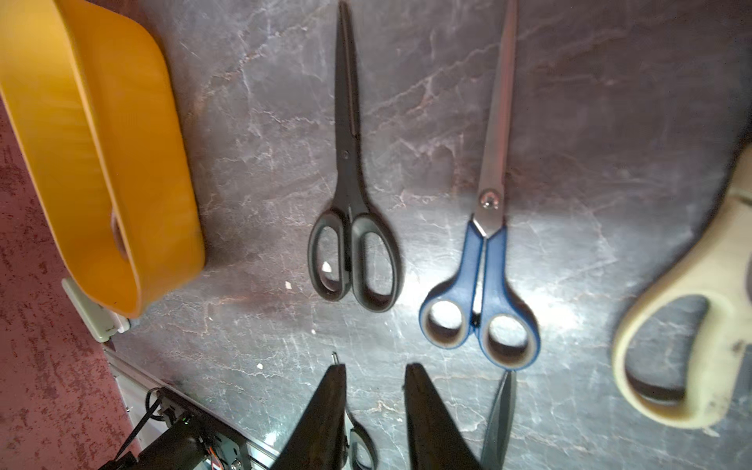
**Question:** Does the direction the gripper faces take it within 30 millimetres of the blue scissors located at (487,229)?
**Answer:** No

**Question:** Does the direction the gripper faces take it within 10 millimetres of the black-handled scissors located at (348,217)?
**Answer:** No

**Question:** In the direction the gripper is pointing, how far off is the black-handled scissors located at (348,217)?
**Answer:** 10 centimetres along the approach axis.

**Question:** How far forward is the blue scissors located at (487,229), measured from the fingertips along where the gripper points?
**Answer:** Approx. 6 centimetres.

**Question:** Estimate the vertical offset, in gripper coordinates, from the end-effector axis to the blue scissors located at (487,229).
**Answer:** Go 3 centimetres up.

